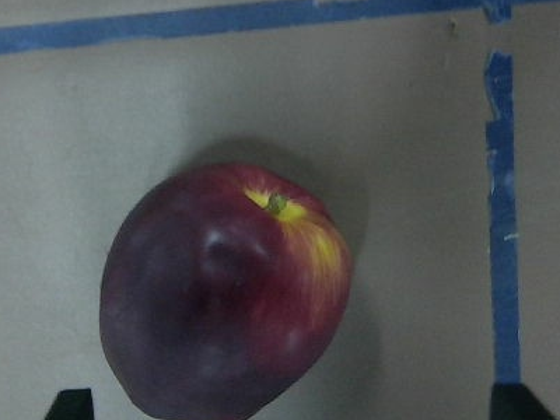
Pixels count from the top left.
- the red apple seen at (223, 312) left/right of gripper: Left
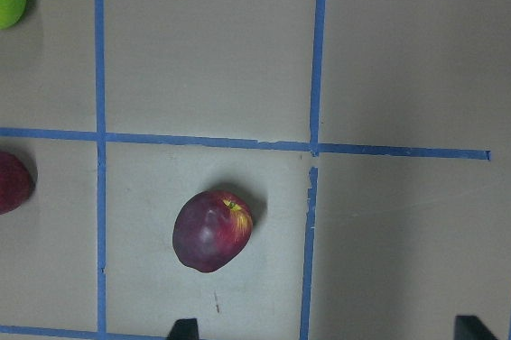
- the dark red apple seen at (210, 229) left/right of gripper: Left
